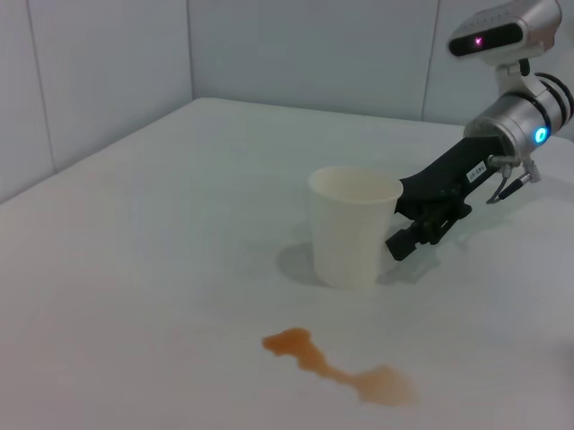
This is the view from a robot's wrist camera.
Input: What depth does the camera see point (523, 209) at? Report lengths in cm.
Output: About 58.0 centimeters.
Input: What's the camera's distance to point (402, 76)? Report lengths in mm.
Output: Maybe 834 millimeters.
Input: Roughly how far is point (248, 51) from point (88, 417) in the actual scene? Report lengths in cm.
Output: The distance is about 68.2 centimeters.
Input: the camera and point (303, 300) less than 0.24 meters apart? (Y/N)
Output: N
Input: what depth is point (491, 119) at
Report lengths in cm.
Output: Estimated at 46.9 centimeters.
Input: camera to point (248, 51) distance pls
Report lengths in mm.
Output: Roughly 870 millimeters.
